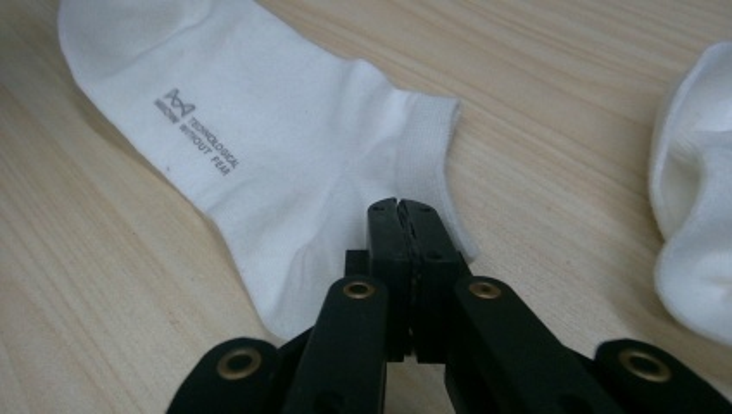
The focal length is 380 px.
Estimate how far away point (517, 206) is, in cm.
12.0
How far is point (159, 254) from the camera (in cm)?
12.0
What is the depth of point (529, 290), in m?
0.108
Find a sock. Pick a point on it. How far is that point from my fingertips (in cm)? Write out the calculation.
Where the fingertips would meet: at (395, 228), depth ≈ 11.2 cm
Sock: at (693, 137), depth ≈ 10.6 cm
Ahead = object depth - fingertip depth = 10.6 - 11.2 = -0.6 cm
Right of the fingertips ≈ 8.4 cm
Down from the fingertips ≈ -2.6 cm
Distance = √(ahead² + right² + down²) = √((-0.6)² + 8.4² + (-2.6)²) = 8.8 cm
